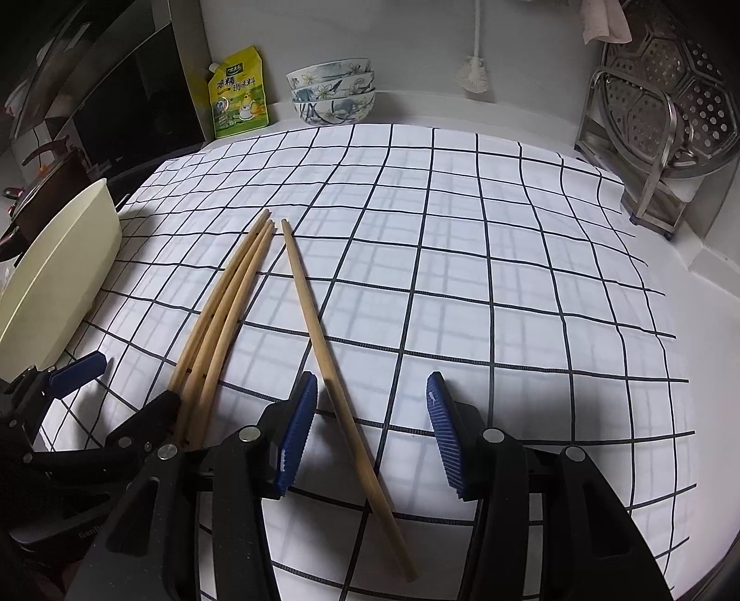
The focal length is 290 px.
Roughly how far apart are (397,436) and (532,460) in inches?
2.46

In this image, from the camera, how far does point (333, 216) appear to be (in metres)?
0.209

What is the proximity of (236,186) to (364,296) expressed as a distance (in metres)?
0.217

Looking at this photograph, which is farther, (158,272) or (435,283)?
(158,272)

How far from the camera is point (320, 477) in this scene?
0.352 ft

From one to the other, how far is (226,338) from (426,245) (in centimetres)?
13.8

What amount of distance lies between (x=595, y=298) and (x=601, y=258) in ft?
0.165

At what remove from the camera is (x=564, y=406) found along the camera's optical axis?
0.114m

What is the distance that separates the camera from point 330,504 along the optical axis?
100 millimetres

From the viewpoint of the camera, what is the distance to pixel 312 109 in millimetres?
286

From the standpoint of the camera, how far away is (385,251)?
0.182 meters

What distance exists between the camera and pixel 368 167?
0.255 m

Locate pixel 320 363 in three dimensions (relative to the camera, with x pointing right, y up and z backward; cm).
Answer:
(-2.5, -2.3, -13.7)

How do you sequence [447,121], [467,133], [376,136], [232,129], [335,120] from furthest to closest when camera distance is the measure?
[232,129] → [447,121] → [335,120] → [376,136] → [467,133]

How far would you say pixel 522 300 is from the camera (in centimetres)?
15.2

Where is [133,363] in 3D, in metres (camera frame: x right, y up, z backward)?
(-0.163, -0.033, -0.143)

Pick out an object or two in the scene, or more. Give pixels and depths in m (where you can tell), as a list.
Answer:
- dark pot [51,171]
- single chopstick [324,342]: 0.145 m
